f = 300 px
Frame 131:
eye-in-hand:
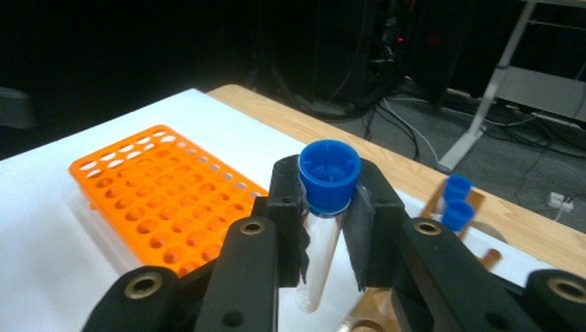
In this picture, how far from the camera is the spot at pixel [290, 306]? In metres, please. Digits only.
0.265
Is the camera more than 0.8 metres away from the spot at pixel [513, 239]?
no
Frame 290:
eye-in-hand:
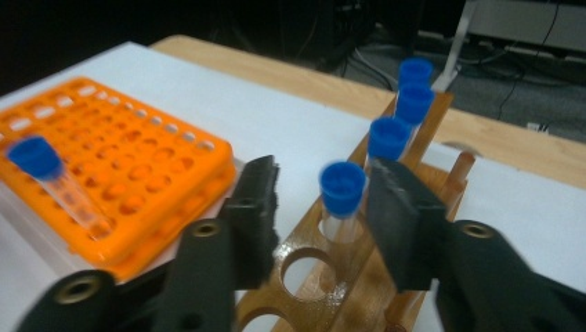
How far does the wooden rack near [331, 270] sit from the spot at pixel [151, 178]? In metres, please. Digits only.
0.156
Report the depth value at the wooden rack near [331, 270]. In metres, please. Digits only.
0.127
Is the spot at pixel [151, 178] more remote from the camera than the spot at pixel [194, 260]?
yes
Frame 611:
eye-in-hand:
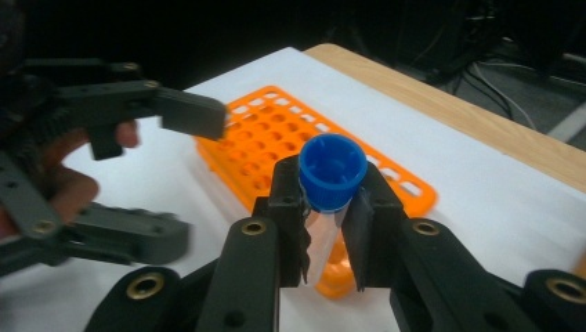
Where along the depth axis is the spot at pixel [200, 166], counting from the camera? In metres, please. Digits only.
0.357
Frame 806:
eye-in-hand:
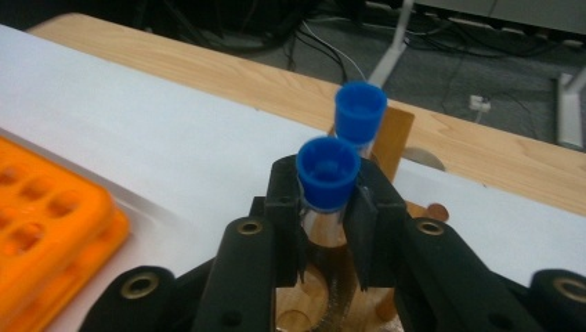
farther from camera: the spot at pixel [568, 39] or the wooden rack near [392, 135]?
spot at pixel [568, 39]
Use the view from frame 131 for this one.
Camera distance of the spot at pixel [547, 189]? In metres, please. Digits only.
1.295
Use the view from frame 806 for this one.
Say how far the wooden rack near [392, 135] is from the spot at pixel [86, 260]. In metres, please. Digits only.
0.178
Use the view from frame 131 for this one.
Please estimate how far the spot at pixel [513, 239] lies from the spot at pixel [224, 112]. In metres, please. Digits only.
0.457
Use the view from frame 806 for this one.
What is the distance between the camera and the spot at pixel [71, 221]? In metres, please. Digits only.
0.153
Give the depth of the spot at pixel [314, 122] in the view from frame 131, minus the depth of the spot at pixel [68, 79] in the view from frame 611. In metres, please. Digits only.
0.374
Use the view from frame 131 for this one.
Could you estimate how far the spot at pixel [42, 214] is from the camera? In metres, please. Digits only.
0.346
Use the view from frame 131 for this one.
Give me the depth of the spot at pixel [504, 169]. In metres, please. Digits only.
1.397
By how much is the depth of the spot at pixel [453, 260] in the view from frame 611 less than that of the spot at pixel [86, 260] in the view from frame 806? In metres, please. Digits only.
0.109
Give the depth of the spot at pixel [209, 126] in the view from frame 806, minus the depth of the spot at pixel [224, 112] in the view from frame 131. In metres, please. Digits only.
-0.263
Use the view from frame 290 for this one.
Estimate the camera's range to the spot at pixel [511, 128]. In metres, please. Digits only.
0.341
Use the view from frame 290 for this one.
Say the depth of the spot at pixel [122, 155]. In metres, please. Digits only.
0.242
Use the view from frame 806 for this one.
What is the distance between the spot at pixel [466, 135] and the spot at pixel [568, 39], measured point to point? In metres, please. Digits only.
1.871
